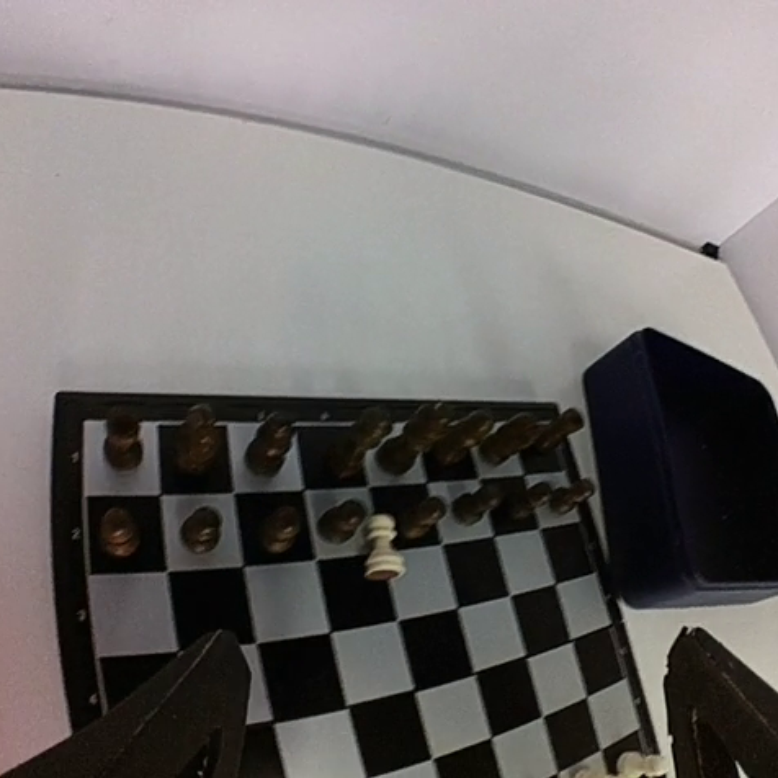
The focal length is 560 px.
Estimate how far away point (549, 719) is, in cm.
23.8
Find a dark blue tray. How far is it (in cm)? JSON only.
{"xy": [701, 494], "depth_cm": 41.2}
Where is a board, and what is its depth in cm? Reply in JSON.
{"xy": [479, 669], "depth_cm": 23.5}
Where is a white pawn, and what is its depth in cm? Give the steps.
Position in the image: (384, 564)
Opposite edges: (384, 515), (384, 579)
Span in the image = 579 - 515 = 64 px
Physical span ≈ 2.8 cm
Depth = focal length * physical span / span in the image = 560 * 2.8 / 64 = 24.5 cm
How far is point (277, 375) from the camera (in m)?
0.274
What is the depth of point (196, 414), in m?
0.189
